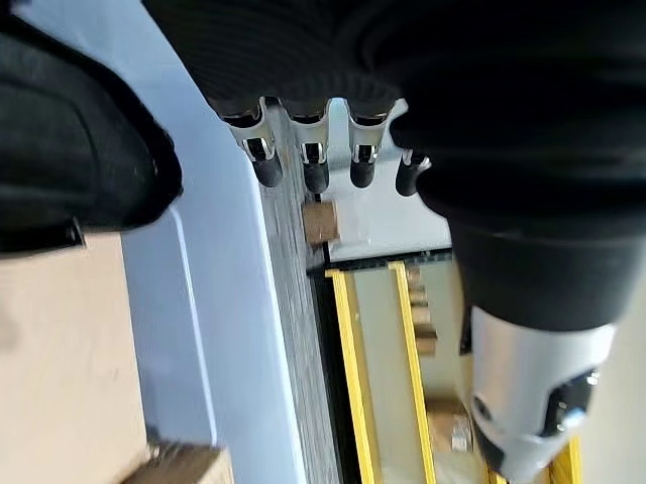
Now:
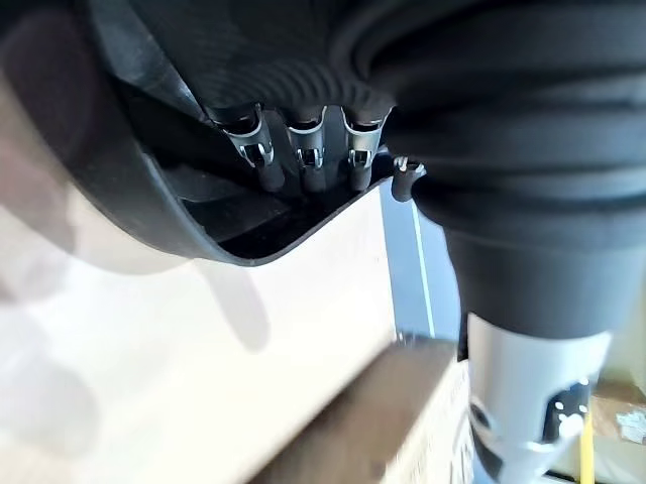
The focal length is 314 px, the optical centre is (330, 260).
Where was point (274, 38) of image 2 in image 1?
on the gripper
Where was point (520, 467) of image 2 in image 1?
on the gripper
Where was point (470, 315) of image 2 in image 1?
on the gripper
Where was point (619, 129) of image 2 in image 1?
out of view
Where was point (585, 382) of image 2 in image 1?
on the gripper
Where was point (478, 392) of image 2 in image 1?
on the gripper
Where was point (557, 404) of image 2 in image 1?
on the gripper
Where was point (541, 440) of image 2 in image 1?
on the gripper
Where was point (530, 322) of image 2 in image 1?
on the gripper
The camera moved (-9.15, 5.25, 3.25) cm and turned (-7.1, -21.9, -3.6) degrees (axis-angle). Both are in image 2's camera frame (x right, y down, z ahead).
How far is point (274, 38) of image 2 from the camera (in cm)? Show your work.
Same point in image 1: it moves with the camera, so can't triangulate
Estimated depth ≈ 6.4 cm
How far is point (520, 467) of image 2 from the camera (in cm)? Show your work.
Same point in image 1: it moves with the camera, so can't triangulate
Estimated depth ≈ 7.8 cm
